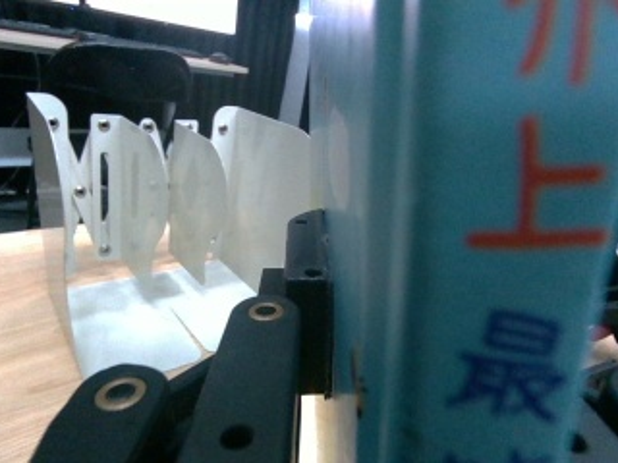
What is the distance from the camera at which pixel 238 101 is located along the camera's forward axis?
2.35 meters

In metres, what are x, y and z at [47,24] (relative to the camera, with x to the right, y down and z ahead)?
(-0.980, -0.777, 1.549)

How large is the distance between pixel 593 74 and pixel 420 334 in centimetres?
2.9

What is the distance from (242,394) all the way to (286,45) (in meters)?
2.59

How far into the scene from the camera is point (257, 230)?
0.41 m

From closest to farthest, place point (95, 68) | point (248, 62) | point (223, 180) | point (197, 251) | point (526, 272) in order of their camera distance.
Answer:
point (526, 272) → point (223, 180) → point (197, 251) → point (95, 68) → point (248, 62)

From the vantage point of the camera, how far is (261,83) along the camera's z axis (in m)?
2.41

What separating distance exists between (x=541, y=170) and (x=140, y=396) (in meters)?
0.06

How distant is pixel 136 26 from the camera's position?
1.76 m

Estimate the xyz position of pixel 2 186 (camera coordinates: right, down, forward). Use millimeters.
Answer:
(-1341, -198, 1810)

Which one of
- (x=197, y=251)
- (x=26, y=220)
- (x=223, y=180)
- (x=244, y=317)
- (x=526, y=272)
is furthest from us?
(x=26, y=220)

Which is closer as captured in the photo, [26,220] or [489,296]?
[489,296]

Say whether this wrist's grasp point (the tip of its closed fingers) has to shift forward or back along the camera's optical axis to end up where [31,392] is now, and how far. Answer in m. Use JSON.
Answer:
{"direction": "forward", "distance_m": 0.157}

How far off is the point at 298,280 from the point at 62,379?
0.898ft

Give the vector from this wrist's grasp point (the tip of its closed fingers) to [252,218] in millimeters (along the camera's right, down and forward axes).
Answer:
(-65, -20, 305)

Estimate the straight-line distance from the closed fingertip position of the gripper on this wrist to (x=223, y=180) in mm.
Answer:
235

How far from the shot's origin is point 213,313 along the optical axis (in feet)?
1.26

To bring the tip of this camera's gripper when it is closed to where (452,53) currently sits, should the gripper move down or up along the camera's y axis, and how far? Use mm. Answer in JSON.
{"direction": "up", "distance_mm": 24}

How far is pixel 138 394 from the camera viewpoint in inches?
2.50

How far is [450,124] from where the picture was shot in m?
0.04

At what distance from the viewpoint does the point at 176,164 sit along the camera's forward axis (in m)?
0.39

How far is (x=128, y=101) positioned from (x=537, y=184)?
140.9 centimetres

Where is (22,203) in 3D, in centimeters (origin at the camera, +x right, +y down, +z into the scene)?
(-129.7, -12.6, 187.1)

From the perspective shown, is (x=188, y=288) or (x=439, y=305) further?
(x=188, y=288)

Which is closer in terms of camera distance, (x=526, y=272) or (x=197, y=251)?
(x=526, y=272)

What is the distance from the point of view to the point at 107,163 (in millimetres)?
358

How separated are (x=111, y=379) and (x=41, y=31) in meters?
1.64
